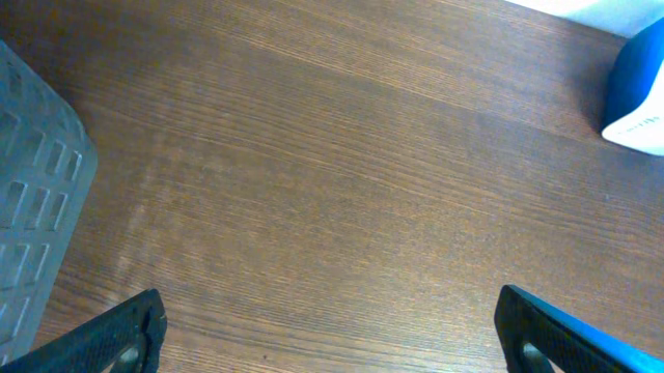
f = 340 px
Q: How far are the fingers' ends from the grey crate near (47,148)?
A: 0.225 m.
